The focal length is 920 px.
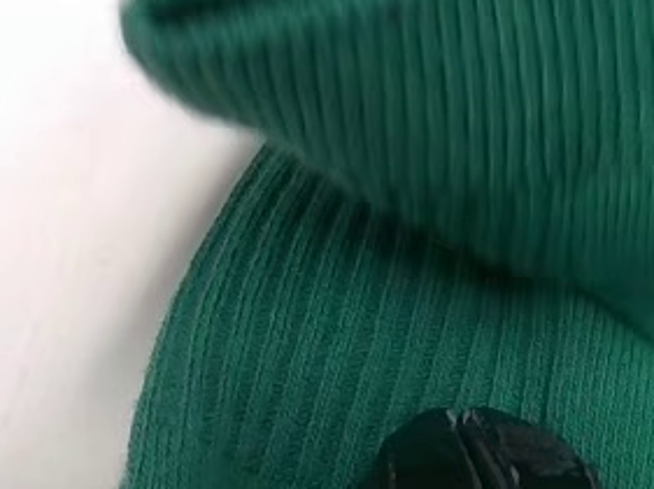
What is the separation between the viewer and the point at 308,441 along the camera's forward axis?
0.296ft

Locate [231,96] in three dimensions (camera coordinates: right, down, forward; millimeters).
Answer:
(-7, -11, 70)

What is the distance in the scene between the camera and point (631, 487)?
0.305 ft

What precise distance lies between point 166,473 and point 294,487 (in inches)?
0.49

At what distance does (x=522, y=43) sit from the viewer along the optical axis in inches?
2.96

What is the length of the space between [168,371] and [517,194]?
1.50 inches

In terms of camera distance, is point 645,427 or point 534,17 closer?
point 534,17

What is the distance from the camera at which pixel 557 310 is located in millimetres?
100

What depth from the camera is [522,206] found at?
0.087 meters

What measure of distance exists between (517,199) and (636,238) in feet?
0.044

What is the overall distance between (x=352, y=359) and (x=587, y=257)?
0.026 m

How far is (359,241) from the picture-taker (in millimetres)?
100

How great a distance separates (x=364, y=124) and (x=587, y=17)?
20mm

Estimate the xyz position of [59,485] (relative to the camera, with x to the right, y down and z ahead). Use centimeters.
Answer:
(-3.1, 2.8, 10.7)

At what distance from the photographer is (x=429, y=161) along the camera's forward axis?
0.080m

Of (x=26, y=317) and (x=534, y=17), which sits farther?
(x=26, y=317)

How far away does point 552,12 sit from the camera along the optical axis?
0.075m

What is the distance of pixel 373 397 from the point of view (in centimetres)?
9.4

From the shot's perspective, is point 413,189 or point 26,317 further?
point 26,317

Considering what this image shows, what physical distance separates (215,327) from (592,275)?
0.129 feet

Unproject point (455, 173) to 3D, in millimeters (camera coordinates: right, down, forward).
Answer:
(11, -6, 82)
